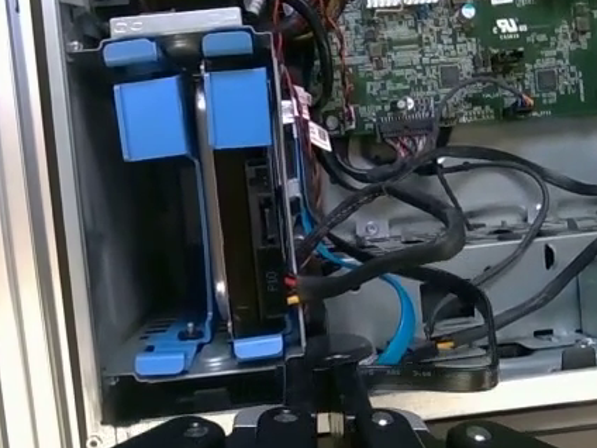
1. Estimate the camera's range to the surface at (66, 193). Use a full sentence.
The surface at (66, 193) lies at roughly 6.9 inches from the camera.
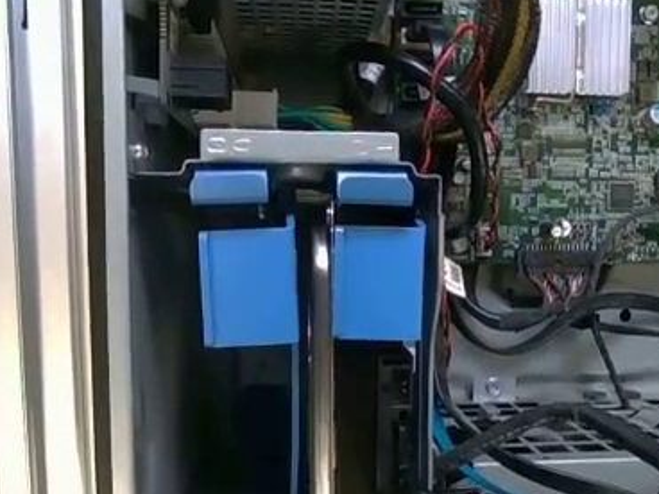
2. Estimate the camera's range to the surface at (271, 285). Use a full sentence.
The surface at (271, 285) lies at roughly 6.3 inches from the camera.
